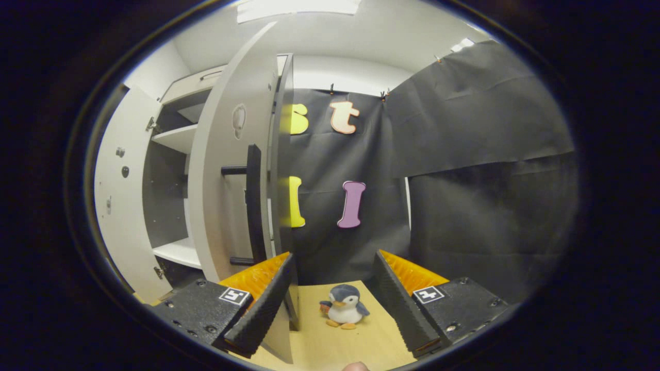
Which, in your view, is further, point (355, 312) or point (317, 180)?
point (317, 180)

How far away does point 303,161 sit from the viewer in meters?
0.884

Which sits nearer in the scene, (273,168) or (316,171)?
(273,168)

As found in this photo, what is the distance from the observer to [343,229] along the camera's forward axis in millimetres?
905

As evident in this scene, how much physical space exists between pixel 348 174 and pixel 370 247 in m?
0.511

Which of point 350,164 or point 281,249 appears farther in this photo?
point 350,164

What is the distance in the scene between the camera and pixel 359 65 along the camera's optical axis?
1158 mm

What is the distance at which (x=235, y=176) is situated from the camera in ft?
0.533

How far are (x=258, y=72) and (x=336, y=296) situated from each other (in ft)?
2.281

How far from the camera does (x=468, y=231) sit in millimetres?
476

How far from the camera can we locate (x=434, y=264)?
0.614m

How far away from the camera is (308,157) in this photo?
889 millimetres

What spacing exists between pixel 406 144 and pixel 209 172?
89.7cm

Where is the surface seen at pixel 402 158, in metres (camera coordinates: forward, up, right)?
(0.836, 0.185, 0.386)

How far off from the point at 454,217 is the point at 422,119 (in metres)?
0.555

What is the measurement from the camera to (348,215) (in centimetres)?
90.4

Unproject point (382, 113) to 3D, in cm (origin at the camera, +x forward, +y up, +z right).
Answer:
(96.4, 57.2, 33.5)

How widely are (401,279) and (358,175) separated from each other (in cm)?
84.5

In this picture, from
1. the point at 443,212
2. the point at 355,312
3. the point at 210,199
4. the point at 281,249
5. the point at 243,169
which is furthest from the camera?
the point at 443,212

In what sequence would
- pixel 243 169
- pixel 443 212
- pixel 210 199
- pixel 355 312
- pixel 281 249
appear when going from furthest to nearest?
pixel 443 212
pixel 355 312
pixel 281 249
pixel 243 169
pixel 210 199

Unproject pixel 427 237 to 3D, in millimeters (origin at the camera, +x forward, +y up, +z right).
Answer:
(690, -281, 474)

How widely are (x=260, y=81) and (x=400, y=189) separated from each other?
36.15 inches

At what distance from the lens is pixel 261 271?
0.340ft
